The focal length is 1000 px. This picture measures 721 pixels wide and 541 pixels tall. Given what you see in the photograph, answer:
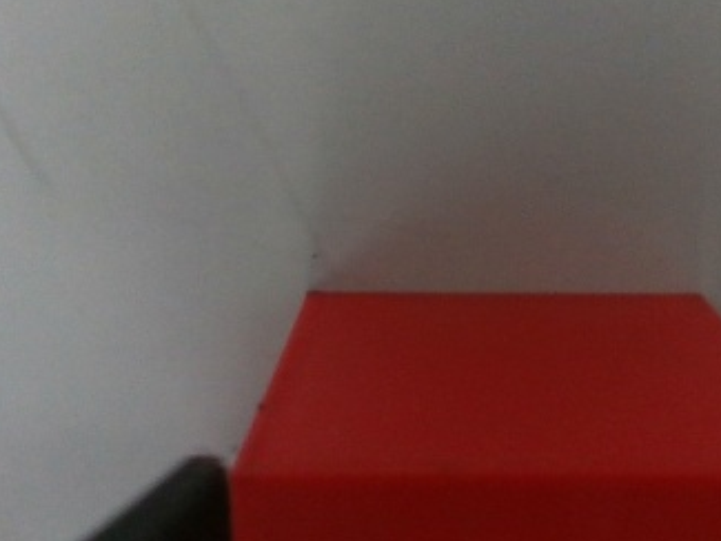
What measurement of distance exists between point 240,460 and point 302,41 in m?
0.051

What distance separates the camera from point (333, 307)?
0.392 feet

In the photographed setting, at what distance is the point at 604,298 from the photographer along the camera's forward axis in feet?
0.396

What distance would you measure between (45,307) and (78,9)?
3.6 cm

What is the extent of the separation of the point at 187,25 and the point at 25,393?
51 millimetres

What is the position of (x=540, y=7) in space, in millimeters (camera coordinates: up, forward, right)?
(30, 112, 20)

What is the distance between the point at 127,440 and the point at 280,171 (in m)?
0.041

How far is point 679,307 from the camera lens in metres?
0.119

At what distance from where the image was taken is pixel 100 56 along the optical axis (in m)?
0.117

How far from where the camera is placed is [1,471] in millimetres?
134

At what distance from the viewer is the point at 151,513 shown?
10.3cm

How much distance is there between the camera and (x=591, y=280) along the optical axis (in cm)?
12.1

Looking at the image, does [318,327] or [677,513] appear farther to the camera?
[318,327]

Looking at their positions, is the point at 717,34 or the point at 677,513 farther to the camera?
the point at 717,34

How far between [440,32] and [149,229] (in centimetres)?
4.2

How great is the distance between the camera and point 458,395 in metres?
0.096

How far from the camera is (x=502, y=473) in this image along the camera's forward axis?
0.270 feet

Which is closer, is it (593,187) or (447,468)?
(447,468)

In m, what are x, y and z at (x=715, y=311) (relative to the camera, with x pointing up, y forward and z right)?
(-0.005, 0.119, 0.043)

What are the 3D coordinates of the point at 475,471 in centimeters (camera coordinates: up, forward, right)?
(-1.7, 8.2, 1.0)
